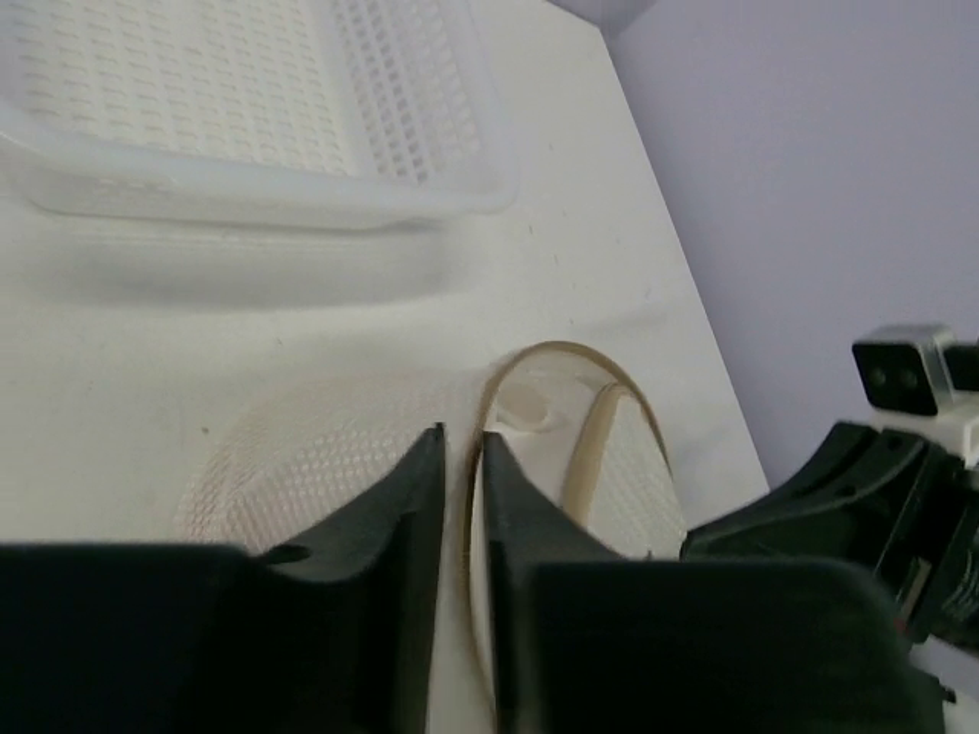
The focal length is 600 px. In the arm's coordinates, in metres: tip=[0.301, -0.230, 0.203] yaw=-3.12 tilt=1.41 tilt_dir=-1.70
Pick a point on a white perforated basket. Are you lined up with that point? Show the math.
White perforated basket: at (303, 113)
Where the gripper would land if lowered vertically: (198, 544)
Error right in the picture ≈ 0.001 m
Error up in the picture ≈ 0.272 m
Picture right, in the arm's axes = (cos(yaw), sin(yaw)) = (cos(-3.12), sin(-3.12)) = (-1.000, -0.022)
Picture up, in the arm's axes = (-sin(yaw), cos(yaw)) = (0.022, -1.000)
Move = error right × picture right + error up × picture up = 0.001 × (-1.000, -0.022) + 0.272 × (0.022, -1.000) = (0.005, -0.272) m
New position = tip + move = (0.301, -0.230) + (0.005, -0.272) = (0.306, -0.502) m
Length of the move = √(0.005² + (-0.272)²) = 0.272 m
Lined up (within 0.02 m)? 0.272 ≥ 0.02, so no
